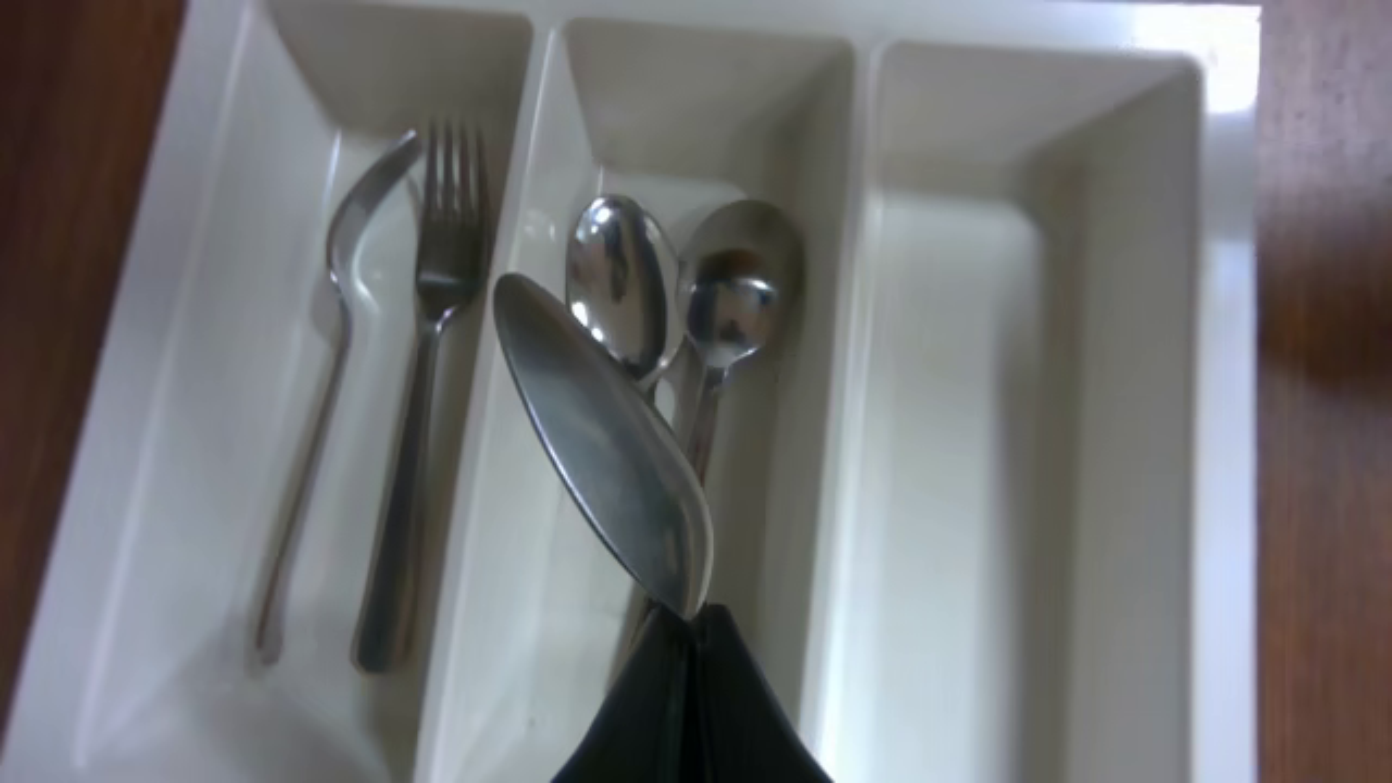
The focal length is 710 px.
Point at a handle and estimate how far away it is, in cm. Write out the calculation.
Pixel: (394, 577)
Edges: (377, 672), (434, 327)
Size in the image = sqrt((434 - 377)^2 + (672 - 327)^2) = 350 px
Physical size ≈ 12.0 cm
Distance from the camera = focal length * physical size / size in the image = 710 * 12.0 / 350 = 24.3 cm
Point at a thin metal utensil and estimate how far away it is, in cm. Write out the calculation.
Pixel: (451, 251)
Edges: (389, 671), (468, 131)
Size in the image = sqrt((468 - 389)^2 + (671 - 131)^2) = 546 px
Physical size ≈ 19.5 cm
Distance from the camera = focal length * physical size / size in the image = 710 * 19.5 / 546 = 25.4 cm
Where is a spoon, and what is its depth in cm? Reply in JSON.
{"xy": [742, 290], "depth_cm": 24.3}
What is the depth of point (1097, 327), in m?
0.240
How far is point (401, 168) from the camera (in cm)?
26.2
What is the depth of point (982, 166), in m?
0.256
